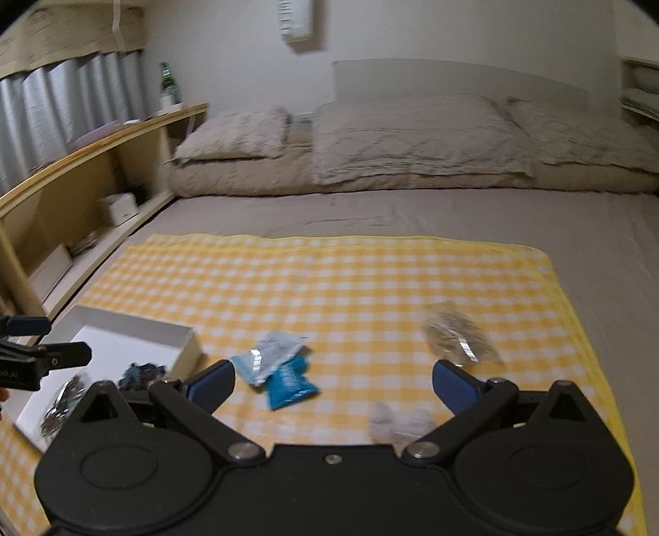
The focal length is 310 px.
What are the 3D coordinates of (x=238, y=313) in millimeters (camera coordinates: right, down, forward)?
(-168, 45, 492)

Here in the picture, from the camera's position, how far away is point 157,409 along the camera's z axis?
7.4cm

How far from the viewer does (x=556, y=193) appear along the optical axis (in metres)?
0.766

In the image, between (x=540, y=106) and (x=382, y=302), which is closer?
(x=382, y=302)

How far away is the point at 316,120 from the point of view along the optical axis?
3.117ft

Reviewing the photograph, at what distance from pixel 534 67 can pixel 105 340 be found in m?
1.624

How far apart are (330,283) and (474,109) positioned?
0.839m

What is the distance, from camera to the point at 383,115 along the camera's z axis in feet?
2.893

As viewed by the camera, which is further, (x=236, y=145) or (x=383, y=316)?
(x=236, y=145)

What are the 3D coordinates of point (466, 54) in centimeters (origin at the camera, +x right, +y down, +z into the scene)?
(49.5, -89.9, 85.6)

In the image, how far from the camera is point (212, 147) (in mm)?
859

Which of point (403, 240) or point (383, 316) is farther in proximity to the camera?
point (403, 240)

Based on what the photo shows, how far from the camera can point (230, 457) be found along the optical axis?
52 millimetres

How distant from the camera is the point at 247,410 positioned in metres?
0.339

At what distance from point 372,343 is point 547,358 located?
25.2cm

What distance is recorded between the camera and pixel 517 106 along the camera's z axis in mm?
899

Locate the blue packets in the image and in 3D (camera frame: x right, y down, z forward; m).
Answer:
[284, 373], at (-0.067, 0.107, 0.364)

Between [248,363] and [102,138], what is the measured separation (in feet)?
2.553
